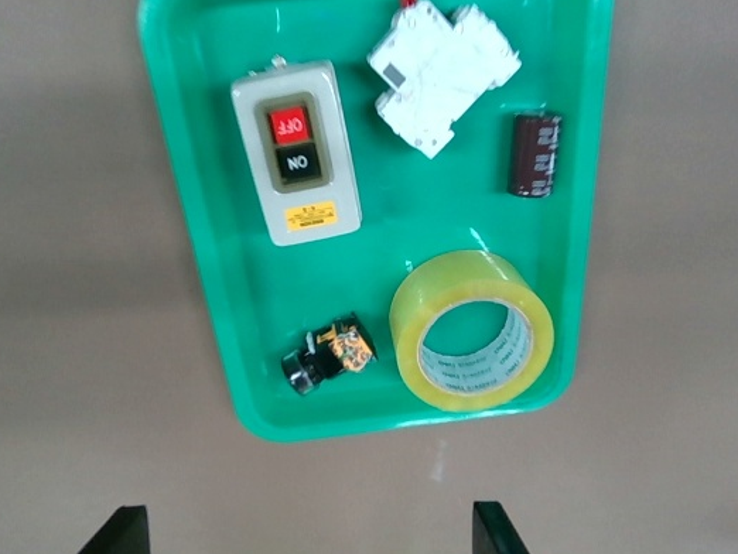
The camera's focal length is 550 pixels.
[request] how wide the tape is?
[a] 10.5 centimetres
[b] 17.5 centimetres
[c] 6.3 centimetres
[d] 29.4 centimetres
[reply] a
[request] Camera-to-tape range?
[a] 15.0 centimetres
[b] 29.6 centimetres
[c] 21.1 centimetres
[d] 41.5 centimetres
[reply] d
